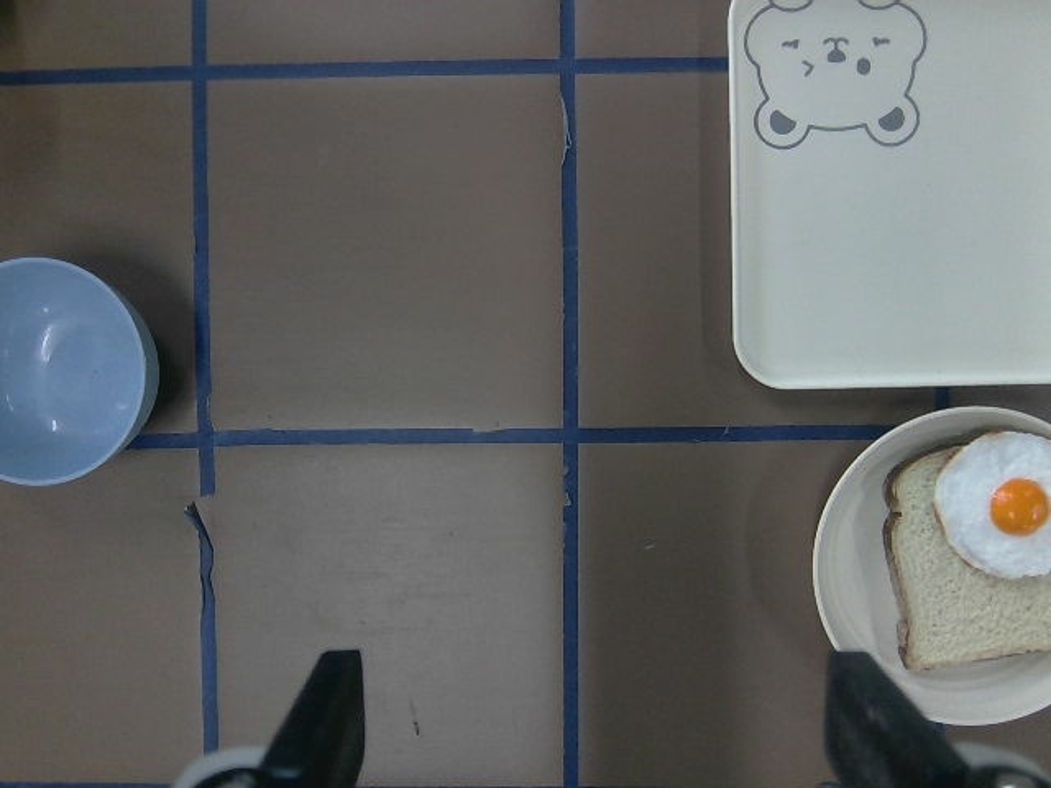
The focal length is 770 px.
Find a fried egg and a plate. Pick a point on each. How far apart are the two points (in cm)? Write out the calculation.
Fried egg: at (994, 488), depth ≈ 44.7 cm
Plate: at (994, 690), depth ≈ 47.3 cm
Difference in the image plane ≈ 13.0 cm
Depth difference = 47.3 − 44.7 = 2.6 cm
Total distance = √(difference in the image plane² + depth difference²) = √(13.0² + 2.6²) = 13.3 cm
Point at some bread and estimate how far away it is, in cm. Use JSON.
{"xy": [964, 614], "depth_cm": 46.4}
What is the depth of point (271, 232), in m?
0.491
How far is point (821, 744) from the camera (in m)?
0.507
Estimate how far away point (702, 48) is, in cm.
47.6
